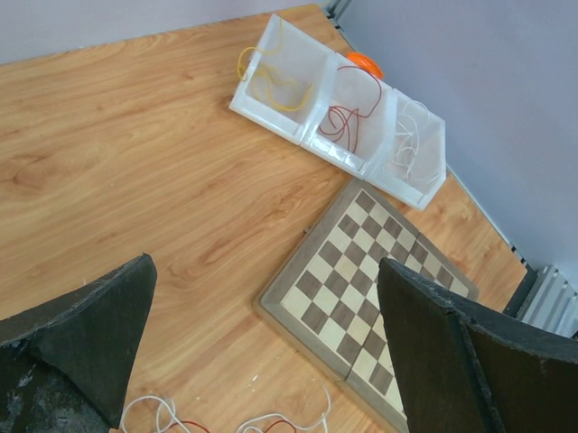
**Distance from pixel 232,289 to pixel 118,364?
1: 38 cm 2: 71 cm**
1

**In the actual world, pixel 507,57 is how far from pixel 474,269?
1: 39 cm 2: 6 cm 3: 11 cm 4: 21 cm**
1

**Tell me the distance between pixel 550,248 and pixel 242,54.
1: 211 cm 2: 124 cm 3: 359 cm 4: 73 cm**
4

**How far does the camera sit from pixel 325,238?
1: 55 cm 2: 36 cm**
1

**In terms of distance from the camera, by what margin does pixel 550,248 exceed pixel 118,364?
1: 43 cm 2: 121 cm 3: 25 cm 4: 72 cm**
4

